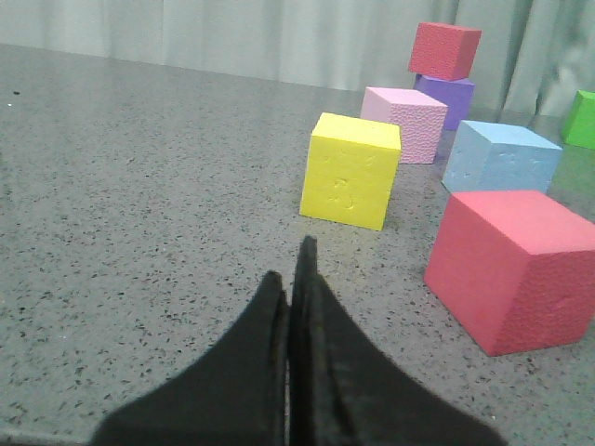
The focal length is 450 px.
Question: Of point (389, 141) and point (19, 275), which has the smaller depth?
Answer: point (19, 275)

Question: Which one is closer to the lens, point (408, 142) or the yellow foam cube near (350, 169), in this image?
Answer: the yellow foam cube near (350, 169)

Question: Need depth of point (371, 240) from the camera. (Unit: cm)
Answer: 30.8 cm

